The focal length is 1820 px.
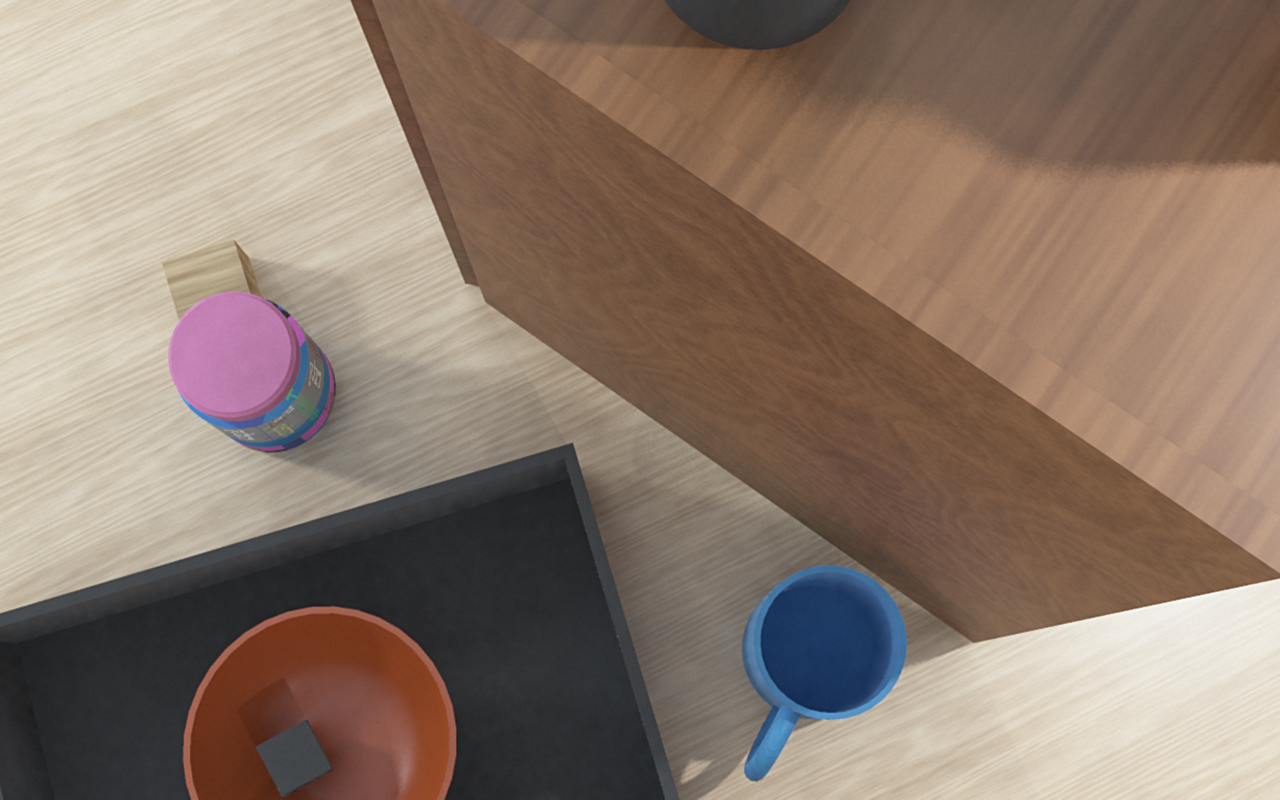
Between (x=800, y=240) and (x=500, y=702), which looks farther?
(x=500, y=702)

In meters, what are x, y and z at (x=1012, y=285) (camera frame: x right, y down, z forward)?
(0.099, -0.031, 0.486)

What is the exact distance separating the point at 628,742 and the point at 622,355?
0.679 ft

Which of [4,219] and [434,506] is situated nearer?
[434,506]

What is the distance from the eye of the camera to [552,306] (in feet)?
2.700

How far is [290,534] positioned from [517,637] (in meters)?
0.132

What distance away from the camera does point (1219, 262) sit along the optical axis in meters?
0.487

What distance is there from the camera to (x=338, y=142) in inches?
37.73

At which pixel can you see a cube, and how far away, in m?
(294,758), 0.842 m

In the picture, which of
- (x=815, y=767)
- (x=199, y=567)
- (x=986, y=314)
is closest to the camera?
(x=986, y=314)

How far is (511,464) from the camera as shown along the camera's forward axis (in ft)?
2.801

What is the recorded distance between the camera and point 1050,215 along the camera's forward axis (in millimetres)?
489

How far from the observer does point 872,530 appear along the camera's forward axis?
80.9 centimetres

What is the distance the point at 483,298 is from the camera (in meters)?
0.944

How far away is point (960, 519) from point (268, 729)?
376 millimetres

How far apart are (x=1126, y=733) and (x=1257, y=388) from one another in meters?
0.464

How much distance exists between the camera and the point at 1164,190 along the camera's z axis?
0.490 m

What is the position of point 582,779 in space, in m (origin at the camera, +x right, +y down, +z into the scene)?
(-0.028, 0.187, 0.900)
